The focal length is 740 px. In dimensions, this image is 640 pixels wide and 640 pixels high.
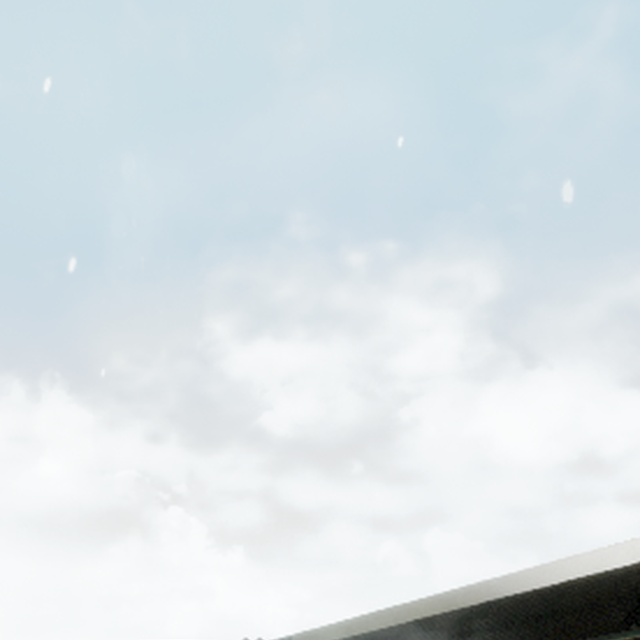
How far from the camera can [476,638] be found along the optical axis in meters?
7.10

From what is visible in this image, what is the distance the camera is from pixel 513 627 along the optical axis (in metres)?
6.90

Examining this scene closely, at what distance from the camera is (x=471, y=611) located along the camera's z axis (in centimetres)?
767

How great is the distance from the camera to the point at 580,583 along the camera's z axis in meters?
6.92

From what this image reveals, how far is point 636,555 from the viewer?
6914mm

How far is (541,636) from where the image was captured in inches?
255
